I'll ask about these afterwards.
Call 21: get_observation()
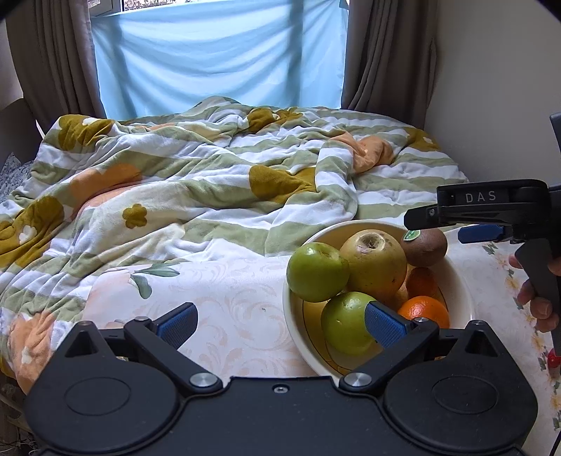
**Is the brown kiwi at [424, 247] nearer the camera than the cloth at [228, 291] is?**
yes

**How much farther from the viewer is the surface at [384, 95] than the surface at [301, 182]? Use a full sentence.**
Relative to the camera, the surface at [384, 95] is deeper than the surface at [301, 182] by 18.4 inches.

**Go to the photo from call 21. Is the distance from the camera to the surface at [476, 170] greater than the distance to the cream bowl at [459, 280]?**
yes

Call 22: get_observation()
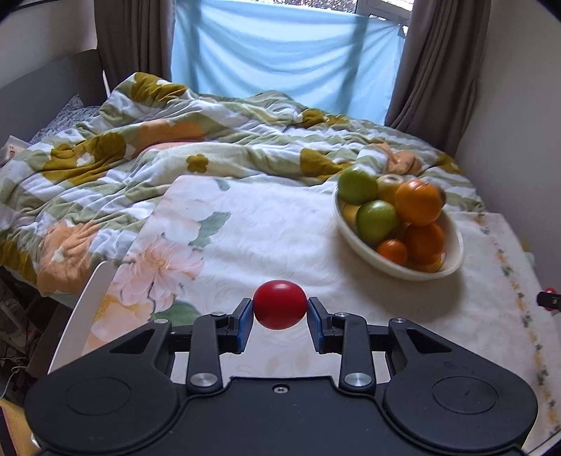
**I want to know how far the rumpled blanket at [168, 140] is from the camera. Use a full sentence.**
Seen from the camera, the rumpled blanket at [168, 140] lies at a depth of 28.8 inches.

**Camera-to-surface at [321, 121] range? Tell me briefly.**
The surface at [321, 121] is at a depth of 40.2 inches.

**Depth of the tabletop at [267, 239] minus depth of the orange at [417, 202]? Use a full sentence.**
Along the optical axis, the tabletop at [267, 239] is offset behind the orange at [417, 202] by 1.8 inches.

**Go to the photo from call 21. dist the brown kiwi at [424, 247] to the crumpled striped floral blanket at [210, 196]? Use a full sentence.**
The straight-line distance between the brown kiwi at [424, 247] and the crumpled striped floral blanket at [210, 196] is 19.4 inches.

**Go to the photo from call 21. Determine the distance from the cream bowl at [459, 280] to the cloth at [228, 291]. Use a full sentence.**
Going straight from the cream bowl at [459, 280] to the cloth at [228, 291] covers 9.5 inches.

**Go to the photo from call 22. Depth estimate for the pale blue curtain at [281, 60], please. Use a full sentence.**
The distance between the lens and the pale blue curtain at [281, 60] is 45.0 inches.

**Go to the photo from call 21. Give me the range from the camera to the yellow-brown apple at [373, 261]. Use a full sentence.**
The distance between the lens and the yellow-brown apple at [373, 261] is 8.2 inches.

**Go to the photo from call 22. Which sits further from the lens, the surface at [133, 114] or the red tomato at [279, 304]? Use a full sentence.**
In terms of distance to the camera, between the red tomato at [279, 304] and the surface at [133, 114] the larger belongs to the surface at [133, 114].

